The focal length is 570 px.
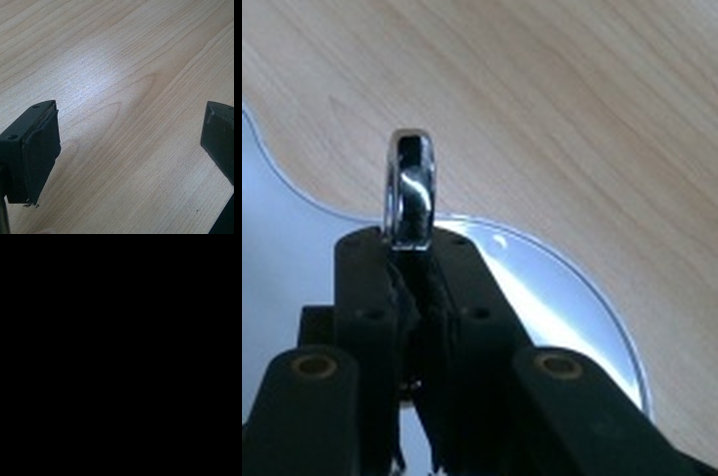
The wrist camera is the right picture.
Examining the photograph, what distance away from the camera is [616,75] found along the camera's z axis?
26.3 cm

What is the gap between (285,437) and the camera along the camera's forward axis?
5.7cm

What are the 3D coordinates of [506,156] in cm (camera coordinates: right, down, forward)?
(1.0, -3.4, 24.8)

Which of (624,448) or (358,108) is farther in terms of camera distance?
(358,108)

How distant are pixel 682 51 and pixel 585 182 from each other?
7.3cm

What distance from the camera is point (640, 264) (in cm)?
26.1

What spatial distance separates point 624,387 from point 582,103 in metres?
0.118

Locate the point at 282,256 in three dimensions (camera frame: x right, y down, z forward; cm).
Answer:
(-7.6, 0.7, 21.1)

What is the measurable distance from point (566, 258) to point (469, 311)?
15.8 cm

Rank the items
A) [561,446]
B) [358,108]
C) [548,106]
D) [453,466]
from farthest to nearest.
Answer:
[548,106] → [358,108] → [453,466] → [561,446]

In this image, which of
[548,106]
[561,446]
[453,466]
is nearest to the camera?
[561,446]

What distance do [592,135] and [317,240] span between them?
126 mm

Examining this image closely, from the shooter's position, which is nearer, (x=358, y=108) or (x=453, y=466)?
(x=453, y=466)

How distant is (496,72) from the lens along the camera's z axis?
24.9cm

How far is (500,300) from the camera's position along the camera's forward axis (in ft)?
0.288

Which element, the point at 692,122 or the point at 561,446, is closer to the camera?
the point at 561,446

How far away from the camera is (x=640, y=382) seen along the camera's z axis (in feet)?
0.806

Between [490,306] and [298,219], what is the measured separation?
14.8 cm

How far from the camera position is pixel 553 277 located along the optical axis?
0.240 meters

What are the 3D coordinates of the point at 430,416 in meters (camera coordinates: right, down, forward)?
(-0.008, 0.027, 0.086)

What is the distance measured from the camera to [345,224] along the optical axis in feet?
0.724

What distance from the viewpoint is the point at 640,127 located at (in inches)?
10.43

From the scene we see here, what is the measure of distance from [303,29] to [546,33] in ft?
0.338
